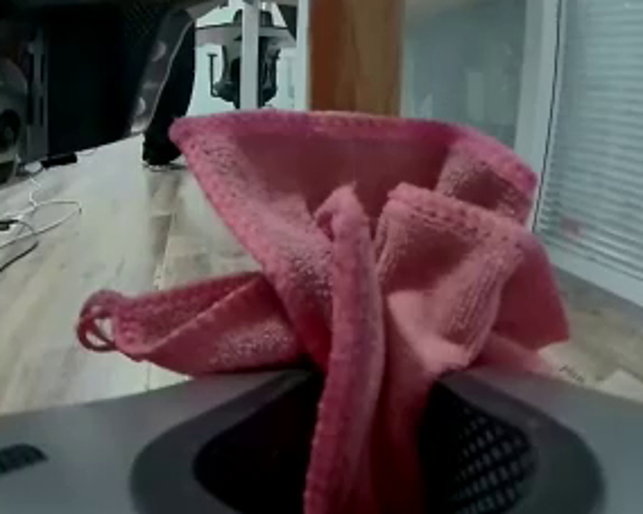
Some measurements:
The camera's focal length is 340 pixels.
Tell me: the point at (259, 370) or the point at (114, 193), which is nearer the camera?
point at (259, 370)
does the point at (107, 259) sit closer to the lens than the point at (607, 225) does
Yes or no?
No
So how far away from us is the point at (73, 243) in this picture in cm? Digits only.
75.0
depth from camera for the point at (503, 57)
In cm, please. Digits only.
62.7
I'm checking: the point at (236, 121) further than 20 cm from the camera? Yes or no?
No
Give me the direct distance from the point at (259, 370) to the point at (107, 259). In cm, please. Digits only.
74.3
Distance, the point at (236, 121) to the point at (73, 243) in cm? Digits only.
85.8
